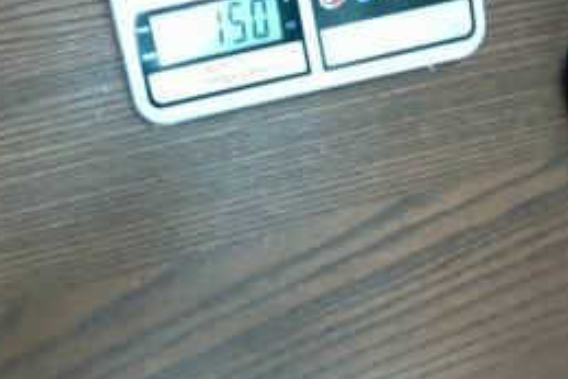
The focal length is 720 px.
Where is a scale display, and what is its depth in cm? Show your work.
Location: (222, 27)
Edge pixels: (153, 41), (280, 14)
Span in pixels = sqrt((280 - 153)^2 + (41 - 14)^2) = 130 px
Physical span ≈ 5.3 cm
Depth = focal length * physical span / span in pixels = 720 * 5.3 / 130 = 29.4 cm
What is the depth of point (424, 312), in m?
0.328
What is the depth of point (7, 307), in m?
0.309
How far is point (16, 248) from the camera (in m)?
0.308
